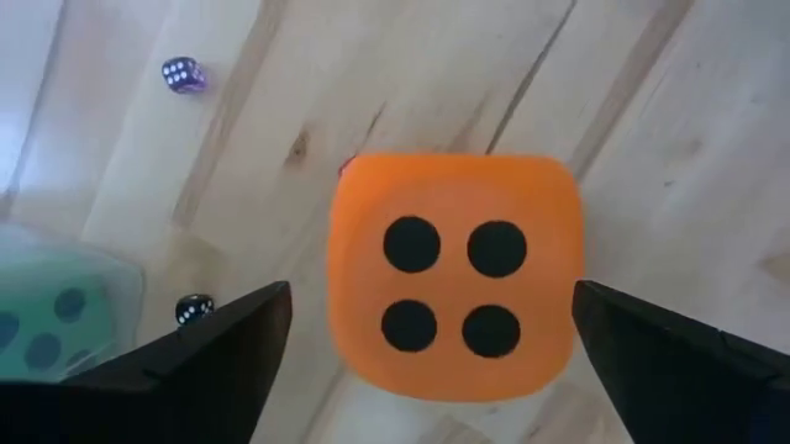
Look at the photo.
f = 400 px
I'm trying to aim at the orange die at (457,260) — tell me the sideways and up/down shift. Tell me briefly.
That's 7 mm right and 5 mm up.
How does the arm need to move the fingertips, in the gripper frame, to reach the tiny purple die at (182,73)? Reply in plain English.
To get to the tiny purple die at (182,73): 113 mm left, 59 mm up and 104 mm forward.
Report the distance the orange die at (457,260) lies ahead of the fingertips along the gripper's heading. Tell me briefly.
11 mm ahead.
